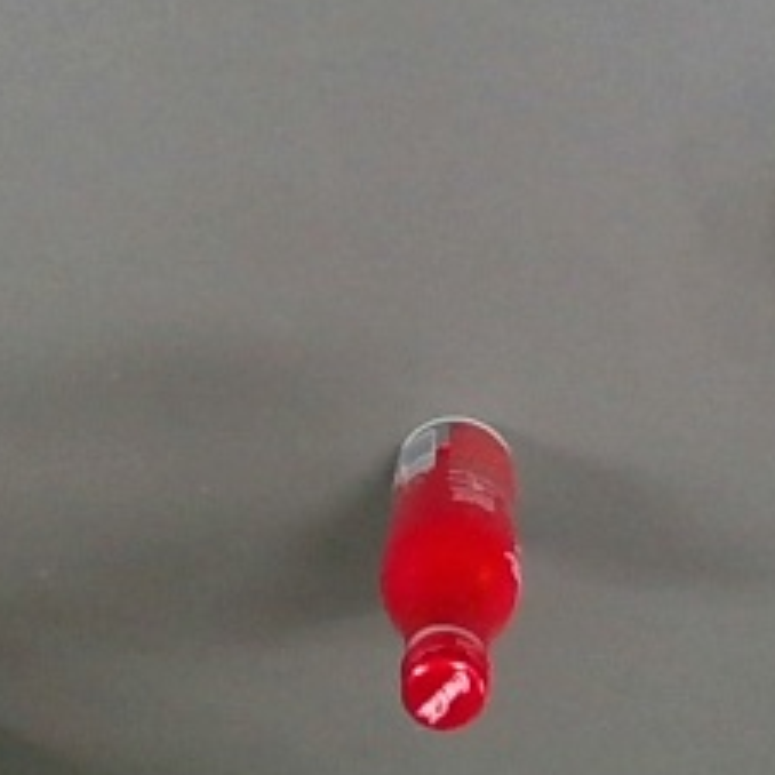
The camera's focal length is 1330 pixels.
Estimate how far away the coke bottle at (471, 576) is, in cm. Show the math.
Physical size: about 5.0 cm
Edges: (382, 576), (522, 576)
Size in the image = 522 - 382 = 140 px
Depth = focal length * physical size / size in the image = 1330 * 5.0 / 140 = 47.5 cm
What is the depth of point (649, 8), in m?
0.531
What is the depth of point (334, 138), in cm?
54.6
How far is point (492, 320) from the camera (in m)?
0.570
